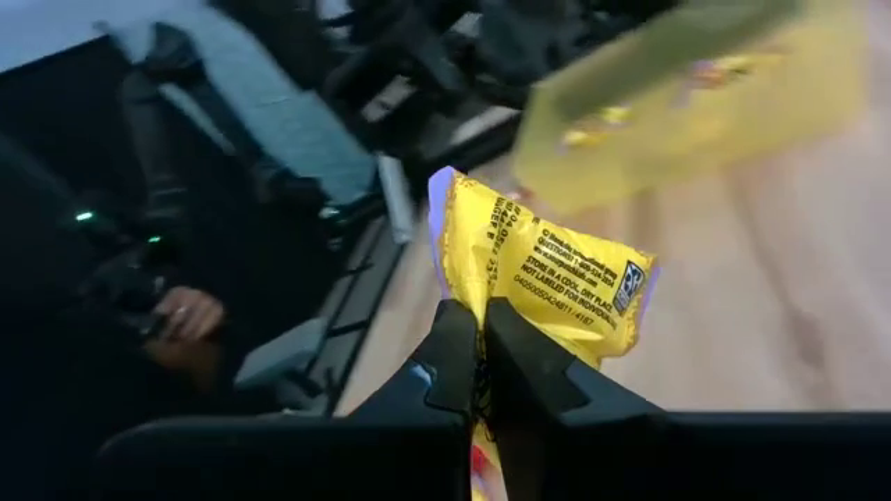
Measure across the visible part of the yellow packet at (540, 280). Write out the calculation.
Actual span ≈ 5.8 cm
Endpoints: (432, 233), (639, 324)
Span in pixels = sqrt((639 - 432)^2 + (324 - 233)^2) = 226 px
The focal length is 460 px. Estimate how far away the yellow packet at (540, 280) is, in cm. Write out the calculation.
Depth = focal length * actual span / span in pixels = 460 * 5.8 / 226 = 11.8 cm
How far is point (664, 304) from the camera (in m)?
0.299
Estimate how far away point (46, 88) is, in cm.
150.7
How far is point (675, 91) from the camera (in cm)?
45.5
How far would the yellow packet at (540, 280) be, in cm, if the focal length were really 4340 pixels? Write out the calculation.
Depth = focal length * actual span / span in pixels = 4340 * 5.8 / 226 = 111.4 cm
